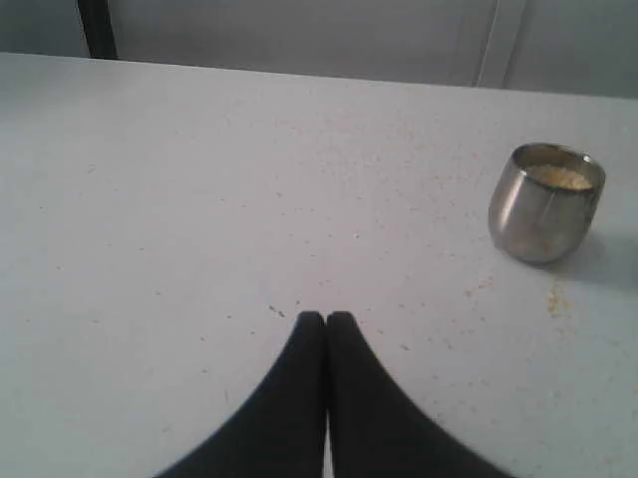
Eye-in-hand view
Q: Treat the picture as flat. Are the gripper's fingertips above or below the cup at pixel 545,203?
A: below
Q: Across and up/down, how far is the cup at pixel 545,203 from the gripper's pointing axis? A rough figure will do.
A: 16 centimeters to the right / 4 centimeters down
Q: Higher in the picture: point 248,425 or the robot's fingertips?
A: the robot's fingertips
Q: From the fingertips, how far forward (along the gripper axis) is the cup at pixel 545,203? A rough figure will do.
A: 23 centimeters
